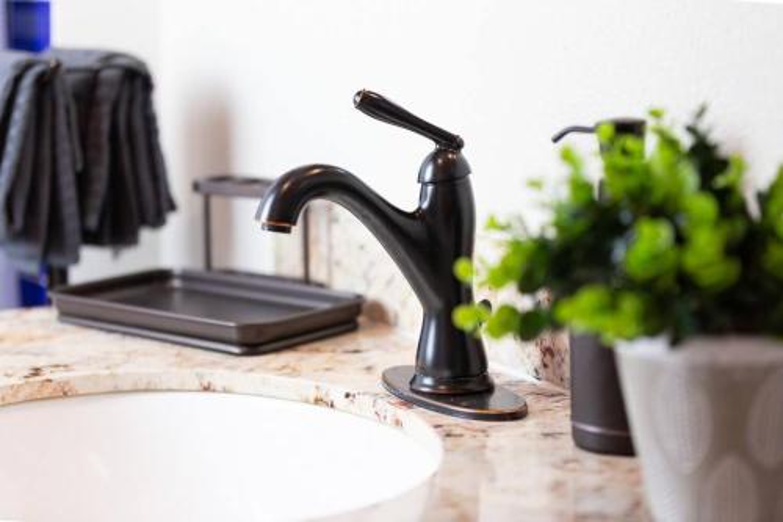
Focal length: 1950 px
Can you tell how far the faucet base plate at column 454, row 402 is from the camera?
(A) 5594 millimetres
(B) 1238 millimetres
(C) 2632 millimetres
(B) 1238 millimetres
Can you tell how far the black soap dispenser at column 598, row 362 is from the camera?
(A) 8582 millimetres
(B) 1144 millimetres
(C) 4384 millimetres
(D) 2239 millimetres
(B) 1144 millimetres
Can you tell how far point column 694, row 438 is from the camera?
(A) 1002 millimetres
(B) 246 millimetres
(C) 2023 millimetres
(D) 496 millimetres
(A) 1002 millimetres
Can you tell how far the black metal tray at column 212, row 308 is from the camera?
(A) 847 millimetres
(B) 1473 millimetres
(B) 1473 millimetres
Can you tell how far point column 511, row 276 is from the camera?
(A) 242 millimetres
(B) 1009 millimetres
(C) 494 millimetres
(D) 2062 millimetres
(B) 1009 millimetres
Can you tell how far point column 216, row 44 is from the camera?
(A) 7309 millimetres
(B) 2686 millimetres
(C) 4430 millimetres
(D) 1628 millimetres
(D) 1628 millimetres
